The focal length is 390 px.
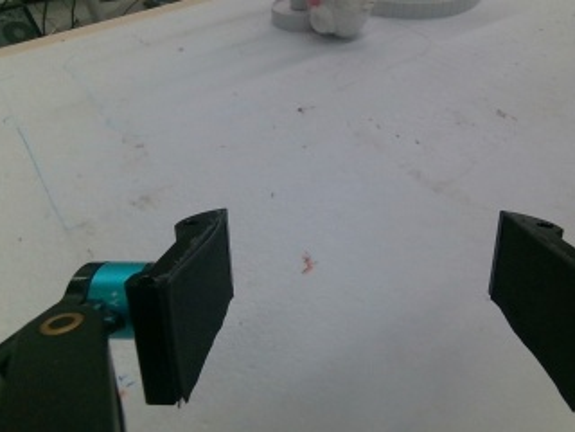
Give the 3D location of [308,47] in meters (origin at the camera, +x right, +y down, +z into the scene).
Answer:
(0.019, -0.153, 0.355)

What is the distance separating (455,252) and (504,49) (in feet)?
0.804

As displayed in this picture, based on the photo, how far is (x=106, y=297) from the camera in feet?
0.260

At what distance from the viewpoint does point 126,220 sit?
225mm

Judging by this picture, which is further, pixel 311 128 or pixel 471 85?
pixel 471 85

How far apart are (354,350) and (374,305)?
2.4cm

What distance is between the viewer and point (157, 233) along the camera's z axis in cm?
21.7

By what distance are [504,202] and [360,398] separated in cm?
13.9

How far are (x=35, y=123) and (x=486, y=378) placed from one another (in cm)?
33.1

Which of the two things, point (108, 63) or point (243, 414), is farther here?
point (108, 63)

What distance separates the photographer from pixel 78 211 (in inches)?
9.19

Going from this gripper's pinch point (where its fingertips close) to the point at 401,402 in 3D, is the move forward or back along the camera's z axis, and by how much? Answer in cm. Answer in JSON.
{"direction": "forward", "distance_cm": 3.6}

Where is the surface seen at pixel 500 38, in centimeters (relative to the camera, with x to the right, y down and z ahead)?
(20.0, -16.7, 34.7)

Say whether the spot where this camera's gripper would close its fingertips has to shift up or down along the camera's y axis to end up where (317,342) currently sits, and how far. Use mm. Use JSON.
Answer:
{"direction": "down", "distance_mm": 47}

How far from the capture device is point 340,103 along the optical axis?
0.290 meters

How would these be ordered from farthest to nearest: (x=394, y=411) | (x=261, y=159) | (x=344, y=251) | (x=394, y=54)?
(x=394, y=54) → (x=261, y=159) → (x=344, y=251) → (x=394, y=411)

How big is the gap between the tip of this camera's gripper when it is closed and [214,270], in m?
0.042

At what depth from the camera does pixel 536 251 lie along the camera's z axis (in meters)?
0.081

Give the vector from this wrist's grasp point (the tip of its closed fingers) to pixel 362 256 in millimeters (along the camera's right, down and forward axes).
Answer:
(18, 13, 84)

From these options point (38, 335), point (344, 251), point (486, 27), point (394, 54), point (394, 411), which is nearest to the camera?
point (38, 335)

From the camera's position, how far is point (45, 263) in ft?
0.688

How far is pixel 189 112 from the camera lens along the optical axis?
0.295 m

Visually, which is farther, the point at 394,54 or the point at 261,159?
the point at 394,54

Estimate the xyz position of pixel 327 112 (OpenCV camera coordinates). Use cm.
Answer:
(3.0, -7.5, 28.3)

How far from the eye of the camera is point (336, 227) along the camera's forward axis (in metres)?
0.210

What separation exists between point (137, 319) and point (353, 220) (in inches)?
6.04
